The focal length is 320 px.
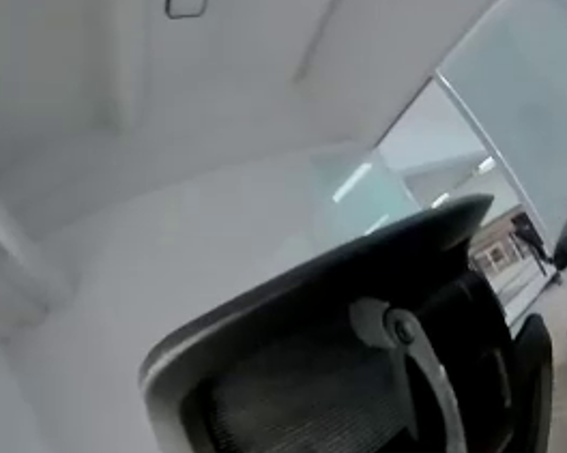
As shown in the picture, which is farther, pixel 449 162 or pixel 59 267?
pixel 449 162

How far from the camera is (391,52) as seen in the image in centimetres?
267.6

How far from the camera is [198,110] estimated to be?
3.11 m

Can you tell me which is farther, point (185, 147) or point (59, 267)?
point (185, 147)

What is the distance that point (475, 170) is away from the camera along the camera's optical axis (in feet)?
8.93

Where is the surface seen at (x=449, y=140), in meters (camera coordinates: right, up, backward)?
(1.423, 0.840, -2.749)

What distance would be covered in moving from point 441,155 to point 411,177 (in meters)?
0.40

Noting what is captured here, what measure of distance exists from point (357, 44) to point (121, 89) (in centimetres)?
196.1

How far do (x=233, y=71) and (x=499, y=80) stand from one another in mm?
2217

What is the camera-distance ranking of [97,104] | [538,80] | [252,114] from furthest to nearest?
[252,114]
[97,104]
[538,80]

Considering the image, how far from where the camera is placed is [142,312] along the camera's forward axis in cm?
205.5

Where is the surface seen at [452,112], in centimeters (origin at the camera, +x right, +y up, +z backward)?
(137.1, 105.3, -263.1)

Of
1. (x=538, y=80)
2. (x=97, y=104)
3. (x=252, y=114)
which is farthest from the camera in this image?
(x=252, y=114)

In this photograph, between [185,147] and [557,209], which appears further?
[185,147]

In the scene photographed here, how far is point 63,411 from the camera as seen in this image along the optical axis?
1.61 m

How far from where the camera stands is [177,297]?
2.15 m

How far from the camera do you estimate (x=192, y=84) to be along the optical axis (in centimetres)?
301.9

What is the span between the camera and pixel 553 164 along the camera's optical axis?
1910 mm

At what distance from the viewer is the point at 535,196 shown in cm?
205.5

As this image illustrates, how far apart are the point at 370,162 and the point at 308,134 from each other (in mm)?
644

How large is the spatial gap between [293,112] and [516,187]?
2147mm

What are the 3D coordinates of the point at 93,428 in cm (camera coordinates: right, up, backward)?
(-119.5, -108.2, -159.9)

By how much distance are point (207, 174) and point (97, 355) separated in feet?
5.11
